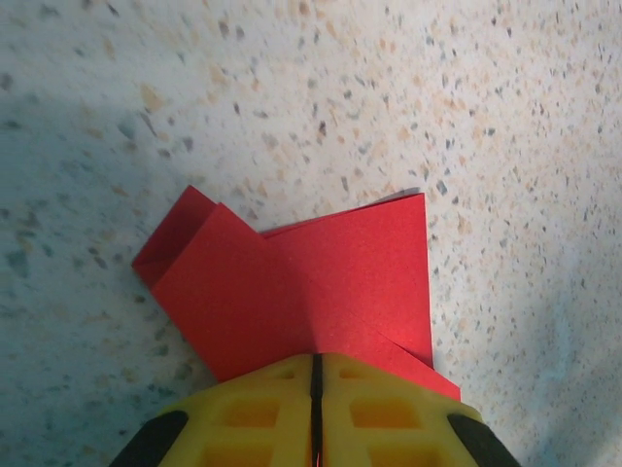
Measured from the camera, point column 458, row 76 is 4 in away.
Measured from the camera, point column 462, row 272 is 5 in away.
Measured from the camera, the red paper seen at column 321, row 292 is 3 in away.
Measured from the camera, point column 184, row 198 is 3 in away.
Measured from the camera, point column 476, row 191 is 5 in away.
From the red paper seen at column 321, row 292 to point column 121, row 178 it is 2 in.
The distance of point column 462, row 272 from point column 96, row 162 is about 4 in.
